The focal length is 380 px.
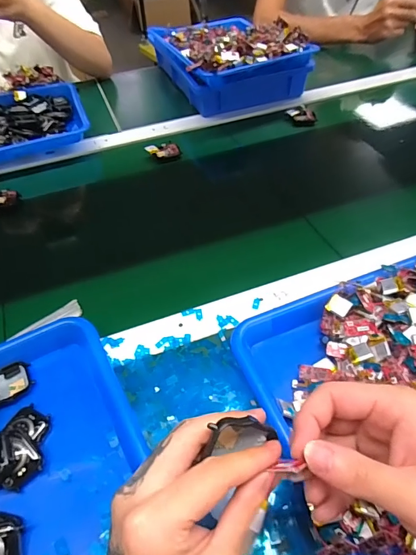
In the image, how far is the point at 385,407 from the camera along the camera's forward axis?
0.691 ft

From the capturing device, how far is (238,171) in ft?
2.709

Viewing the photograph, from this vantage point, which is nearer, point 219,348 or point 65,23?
point 219,348

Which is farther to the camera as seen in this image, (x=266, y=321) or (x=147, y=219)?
(x=147, y=219)

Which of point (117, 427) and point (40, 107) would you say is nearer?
point (117, 427)

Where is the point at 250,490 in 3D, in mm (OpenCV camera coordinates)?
(23, 115, 207)

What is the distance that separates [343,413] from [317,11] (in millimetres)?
1149

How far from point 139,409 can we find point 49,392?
0.092 metres

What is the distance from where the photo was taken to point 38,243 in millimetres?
980

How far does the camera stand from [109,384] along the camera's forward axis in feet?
1.183

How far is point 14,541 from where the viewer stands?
29.1 cm

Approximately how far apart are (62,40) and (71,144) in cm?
23.8

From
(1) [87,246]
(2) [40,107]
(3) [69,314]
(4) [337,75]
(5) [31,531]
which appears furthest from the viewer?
(1) [87,246]

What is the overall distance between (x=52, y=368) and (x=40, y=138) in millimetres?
432

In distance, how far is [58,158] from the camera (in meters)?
0.678

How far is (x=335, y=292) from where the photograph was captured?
0.399 meters

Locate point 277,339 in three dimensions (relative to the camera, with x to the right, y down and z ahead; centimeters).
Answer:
(7.3, 6.6, 40.5)

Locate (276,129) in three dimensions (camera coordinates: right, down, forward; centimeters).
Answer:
(12.6, -27.3, 70.9)

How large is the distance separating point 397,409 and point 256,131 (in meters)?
0.605

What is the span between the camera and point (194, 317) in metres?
0.434

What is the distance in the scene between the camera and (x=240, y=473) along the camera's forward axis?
7.88 inches

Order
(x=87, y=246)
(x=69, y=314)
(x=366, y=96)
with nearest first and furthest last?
(x=69, y=314) → (x=366, y=96) → (x=87, y=246)

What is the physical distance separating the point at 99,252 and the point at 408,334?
0.898 metres
